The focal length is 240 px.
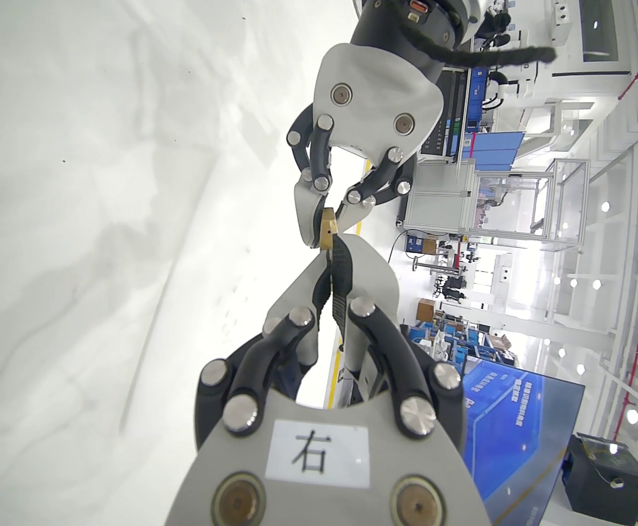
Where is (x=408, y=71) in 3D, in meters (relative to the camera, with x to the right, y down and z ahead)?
(0.043, -0.093, 0.115)

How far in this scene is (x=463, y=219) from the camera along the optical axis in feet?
10.02

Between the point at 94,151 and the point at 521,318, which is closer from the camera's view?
the point at 94,151

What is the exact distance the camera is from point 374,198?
0.15 metres

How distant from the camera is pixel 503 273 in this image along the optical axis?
19.117 feet

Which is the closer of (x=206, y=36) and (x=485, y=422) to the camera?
(x=206, y=36)

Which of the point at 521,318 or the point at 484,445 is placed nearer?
the point at 484,445

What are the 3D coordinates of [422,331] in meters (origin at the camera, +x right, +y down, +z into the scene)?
(1.966, 1.492, 4.633)

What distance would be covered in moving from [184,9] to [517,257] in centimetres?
735.5

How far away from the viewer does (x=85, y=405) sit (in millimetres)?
177

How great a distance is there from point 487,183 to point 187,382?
3.92 m

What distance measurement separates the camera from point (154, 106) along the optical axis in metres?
0.19

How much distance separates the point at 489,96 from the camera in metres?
3.38

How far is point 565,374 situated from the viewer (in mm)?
4898

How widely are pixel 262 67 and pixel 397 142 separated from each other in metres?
0.24

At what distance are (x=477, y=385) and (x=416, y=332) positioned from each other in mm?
2850

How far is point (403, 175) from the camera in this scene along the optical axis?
14.7 cm

